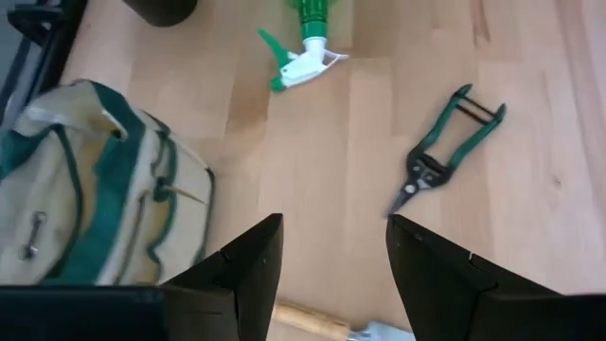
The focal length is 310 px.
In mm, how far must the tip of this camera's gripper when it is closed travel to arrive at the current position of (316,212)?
209

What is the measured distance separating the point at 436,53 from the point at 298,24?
17.2 cm

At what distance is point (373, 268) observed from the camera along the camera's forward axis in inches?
11.68

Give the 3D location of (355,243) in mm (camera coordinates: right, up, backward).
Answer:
(49, -70, -305)

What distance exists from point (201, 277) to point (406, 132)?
0.307 m

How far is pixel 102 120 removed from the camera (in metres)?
0.209

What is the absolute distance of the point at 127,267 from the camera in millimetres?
199

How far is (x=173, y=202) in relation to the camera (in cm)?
23.8

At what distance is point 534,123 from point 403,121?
0.134 metres

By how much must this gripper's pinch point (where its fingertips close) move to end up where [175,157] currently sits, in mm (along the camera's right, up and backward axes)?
(-113, 31, -131)

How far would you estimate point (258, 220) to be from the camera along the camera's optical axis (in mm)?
323

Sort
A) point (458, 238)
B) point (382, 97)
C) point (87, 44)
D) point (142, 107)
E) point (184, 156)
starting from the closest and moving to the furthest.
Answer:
point (184, 156) < point (458, 238) < point (382, 97) < point (142, 107) < point (87, 44)

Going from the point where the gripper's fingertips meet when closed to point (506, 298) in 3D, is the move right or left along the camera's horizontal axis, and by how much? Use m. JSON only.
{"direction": "right", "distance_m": 0.025}

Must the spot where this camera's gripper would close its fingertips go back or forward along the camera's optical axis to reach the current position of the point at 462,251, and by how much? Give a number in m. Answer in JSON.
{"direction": "back", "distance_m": 0.033}

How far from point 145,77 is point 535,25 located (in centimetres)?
47.7

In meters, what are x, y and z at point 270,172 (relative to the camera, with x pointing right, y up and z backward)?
(-0.039, 0.001, -0.336)

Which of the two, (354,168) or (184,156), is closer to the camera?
(184,156)

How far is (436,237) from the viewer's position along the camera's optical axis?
8.5 centimetres

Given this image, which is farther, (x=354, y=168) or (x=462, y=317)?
(x=354, y=168)

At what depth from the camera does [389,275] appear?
0.293 metres

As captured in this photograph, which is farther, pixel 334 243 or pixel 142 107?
pixel 142 107

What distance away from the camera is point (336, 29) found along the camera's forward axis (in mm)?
379

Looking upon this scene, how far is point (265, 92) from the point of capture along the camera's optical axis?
0.364 m

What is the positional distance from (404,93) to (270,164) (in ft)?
0.561

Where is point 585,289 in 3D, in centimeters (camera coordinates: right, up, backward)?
(25.1, -10.4, -27.2)

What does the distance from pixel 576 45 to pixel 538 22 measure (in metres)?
0.048

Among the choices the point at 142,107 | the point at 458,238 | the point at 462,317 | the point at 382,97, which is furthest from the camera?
the point at 142,107
